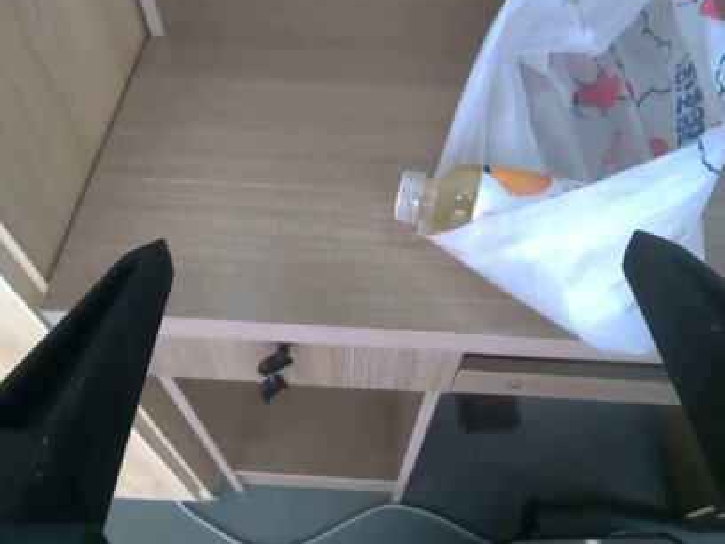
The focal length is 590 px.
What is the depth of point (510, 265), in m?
0.391
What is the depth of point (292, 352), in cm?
47.4
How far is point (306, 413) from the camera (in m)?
0.981
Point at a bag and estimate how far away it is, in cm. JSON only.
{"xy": [608, 98], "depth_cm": 52.6}
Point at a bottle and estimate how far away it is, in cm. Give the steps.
Location: (441, 205)
Opposite edges: (397, 206), (573, 181)
Apparent size = sqrt((573 - 397)^2 + (206 - 181)^2) = 178 px
Real size: about 12.3 cm
Distance = focal length * real size / apparent size = 590 * 12.3 / 178 = 40.8 cm
